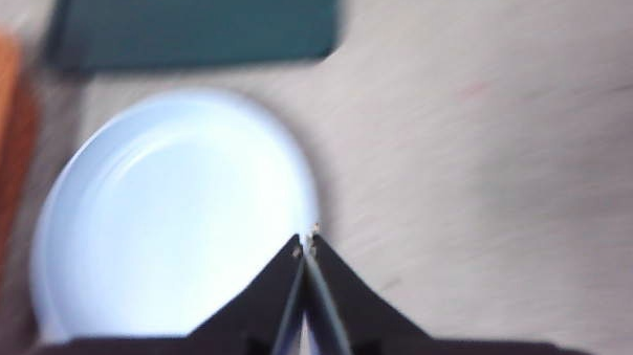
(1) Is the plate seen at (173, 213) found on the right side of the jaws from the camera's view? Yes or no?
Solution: No
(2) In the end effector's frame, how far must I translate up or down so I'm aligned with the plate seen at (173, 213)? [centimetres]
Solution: Down 9.4 cm
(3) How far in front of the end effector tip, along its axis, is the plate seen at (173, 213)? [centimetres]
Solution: 20.4 cm
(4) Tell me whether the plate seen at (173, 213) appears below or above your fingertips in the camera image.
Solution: Above
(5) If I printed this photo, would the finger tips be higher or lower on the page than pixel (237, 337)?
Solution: Higher
